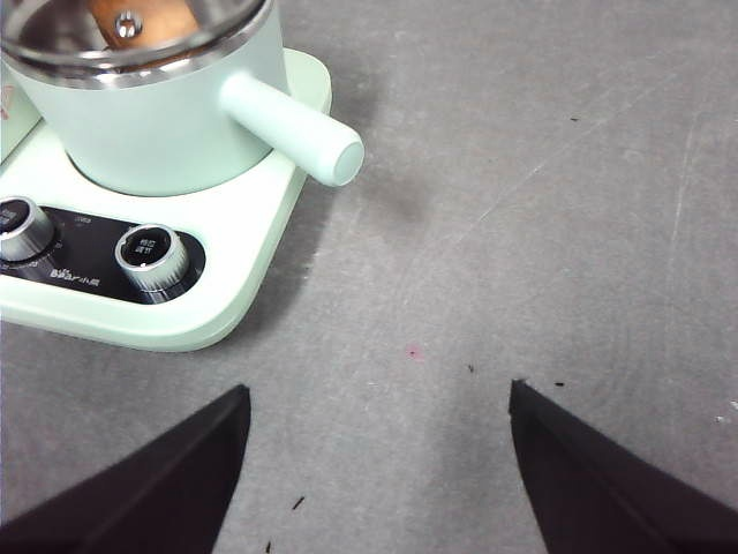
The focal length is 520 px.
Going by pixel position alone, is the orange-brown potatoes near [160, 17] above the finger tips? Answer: yes
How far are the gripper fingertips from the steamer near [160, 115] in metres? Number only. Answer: 0.226
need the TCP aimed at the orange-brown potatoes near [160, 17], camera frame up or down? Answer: up
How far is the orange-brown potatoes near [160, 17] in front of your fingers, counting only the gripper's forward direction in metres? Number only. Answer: 0.190
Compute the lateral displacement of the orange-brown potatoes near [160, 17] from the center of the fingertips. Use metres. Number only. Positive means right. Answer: -0.111
